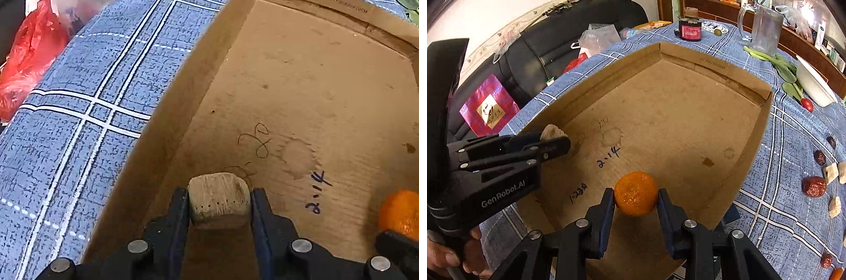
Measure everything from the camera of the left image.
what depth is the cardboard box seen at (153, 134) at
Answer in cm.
about 12.8 cm
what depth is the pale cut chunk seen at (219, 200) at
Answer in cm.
about 10.5 cm
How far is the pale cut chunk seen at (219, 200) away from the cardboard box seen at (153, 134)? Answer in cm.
about 4.8 cm
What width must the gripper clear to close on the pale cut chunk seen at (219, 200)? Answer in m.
about 0.026 m
